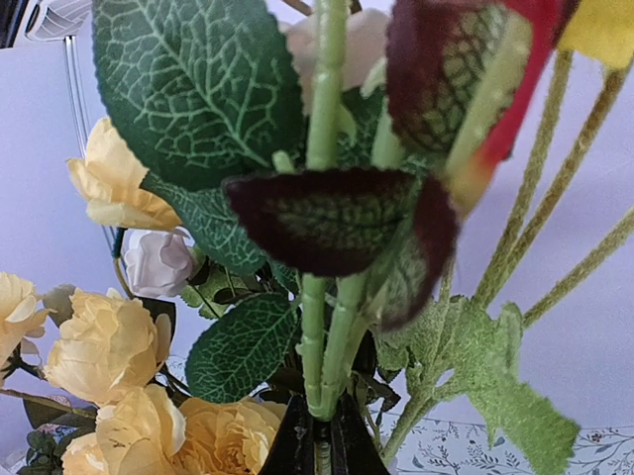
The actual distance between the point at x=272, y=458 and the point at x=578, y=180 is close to 0.347 metres.
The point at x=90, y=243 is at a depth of 0.737 metres.
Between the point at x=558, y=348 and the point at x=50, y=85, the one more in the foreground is the point at x=558, y=348.
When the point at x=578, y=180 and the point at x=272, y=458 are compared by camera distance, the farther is the point at x=578, y=180.
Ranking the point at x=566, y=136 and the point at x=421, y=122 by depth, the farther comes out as the point at x=566, y=136.
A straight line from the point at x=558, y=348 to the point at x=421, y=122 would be 0.415 metres long.
